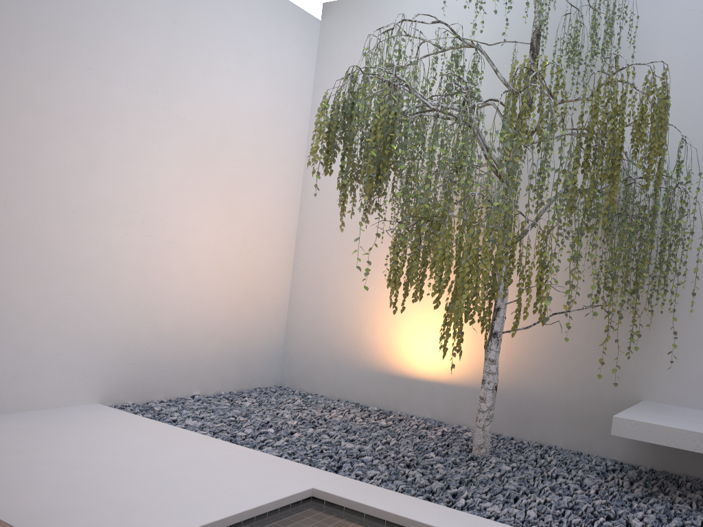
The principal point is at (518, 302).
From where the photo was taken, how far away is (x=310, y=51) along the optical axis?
5007 mm

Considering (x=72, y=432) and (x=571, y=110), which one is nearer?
(x=72, y=432)

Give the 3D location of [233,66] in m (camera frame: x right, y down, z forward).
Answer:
(-2.16, -1.79, 4.37)

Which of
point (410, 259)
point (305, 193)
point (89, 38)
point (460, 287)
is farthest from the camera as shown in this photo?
point (305, 193)

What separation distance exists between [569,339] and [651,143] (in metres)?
1.62

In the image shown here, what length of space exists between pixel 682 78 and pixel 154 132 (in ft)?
11.5

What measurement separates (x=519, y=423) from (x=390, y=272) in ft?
5.59

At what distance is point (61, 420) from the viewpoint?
331 centimetres

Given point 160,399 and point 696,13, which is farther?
point 160,399

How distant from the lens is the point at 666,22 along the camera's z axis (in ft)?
12.2

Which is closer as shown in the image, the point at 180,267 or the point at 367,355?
the point at 180,267

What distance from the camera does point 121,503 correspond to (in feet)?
7.49

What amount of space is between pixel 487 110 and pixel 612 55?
975 millimetres

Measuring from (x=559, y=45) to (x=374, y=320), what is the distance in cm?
248

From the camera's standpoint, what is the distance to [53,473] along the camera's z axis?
2524 mm

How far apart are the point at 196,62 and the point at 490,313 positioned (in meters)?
3.14

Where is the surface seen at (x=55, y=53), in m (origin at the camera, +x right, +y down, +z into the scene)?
(-2.69, -1.45, 3.35)

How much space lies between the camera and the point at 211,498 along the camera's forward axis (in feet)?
7.94

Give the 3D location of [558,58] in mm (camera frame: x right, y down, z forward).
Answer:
(191, -1169, 2767)

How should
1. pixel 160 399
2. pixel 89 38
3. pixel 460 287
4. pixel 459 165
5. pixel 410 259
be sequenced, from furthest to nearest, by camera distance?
pixel 160 399 > pixel 89 38 > pixel 410 259 > pixel 459 165 > pixel 460 287

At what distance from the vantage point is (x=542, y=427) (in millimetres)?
3992

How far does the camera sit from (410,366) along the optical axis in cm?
449

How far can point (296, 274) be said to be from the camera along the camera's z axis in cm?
506
